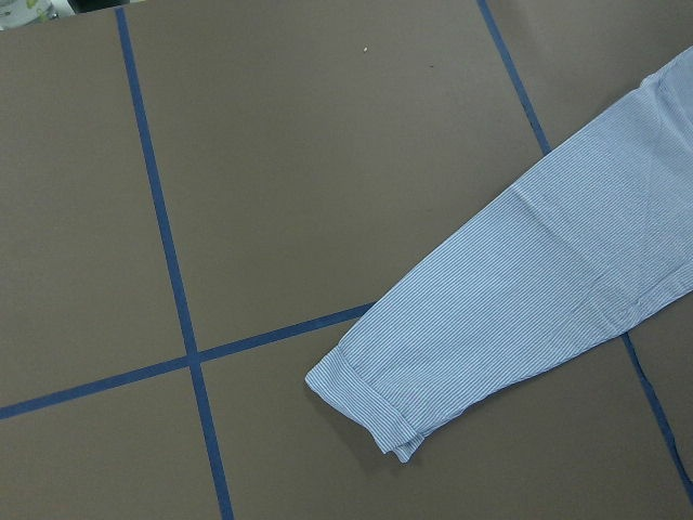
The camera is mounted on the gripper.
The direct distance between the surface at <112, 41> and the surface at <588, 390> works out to 0.602m.
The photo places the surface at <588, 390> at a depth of 0.473m.
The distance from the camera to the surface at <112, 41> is 0.539m.
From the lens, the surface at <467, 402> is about 0.457m away.
